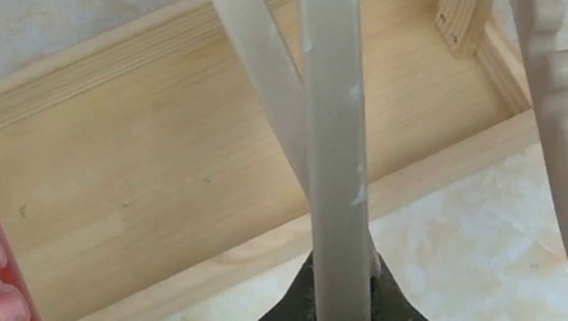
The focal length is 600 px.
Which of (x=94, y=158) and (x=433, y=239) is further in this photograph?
(x=94, y=158)

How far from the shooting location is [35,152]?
0.563 metres

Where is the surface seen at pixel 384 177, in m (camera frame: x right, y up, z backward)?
(0.077, -0.013, -0.454)

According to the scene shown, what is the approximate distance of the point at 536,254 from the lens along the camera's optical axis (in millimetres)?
466

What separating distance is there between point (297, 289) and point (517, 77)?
39.7 centimetres

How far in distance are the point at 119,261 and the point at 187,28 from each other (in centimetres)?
20.9

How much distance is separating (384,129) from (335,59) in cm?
44.7

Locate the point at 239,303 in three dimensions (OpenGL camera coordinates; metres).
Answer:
(-0.036, -0.117, -0.493)

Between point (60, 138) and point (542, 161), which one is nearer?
point (542, 161)

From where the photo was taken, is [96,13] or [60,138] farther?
[96,13]

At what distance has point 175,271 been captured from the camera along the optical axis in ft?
1.658

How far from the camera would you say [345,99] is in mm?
78

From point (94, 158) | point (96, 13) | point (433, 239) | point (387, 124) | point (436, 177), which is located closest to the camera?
point (436, 177)

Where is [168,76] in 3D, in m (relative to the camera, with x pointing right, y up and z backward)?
(-0.104, 0.076, -0.566)

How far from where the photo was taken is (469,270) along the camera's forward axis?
1.548ft

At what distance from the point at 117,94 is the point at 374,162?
24.2cm

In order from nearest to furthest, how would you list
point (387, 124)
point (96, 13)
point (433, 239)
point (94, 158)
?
point (433, 239) < point (387, 124) < point (94, 158) < point (96, 13)

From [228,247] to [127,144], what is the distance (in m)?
0.134

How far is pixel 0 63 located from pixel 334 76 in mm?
603

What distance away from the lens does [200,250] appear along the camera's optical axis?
50.8cm

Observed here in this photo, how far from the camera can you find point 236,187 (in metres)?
0.521

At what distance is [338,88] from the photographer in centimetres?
7.8

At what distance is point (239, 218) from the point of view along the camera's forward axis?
0.511m
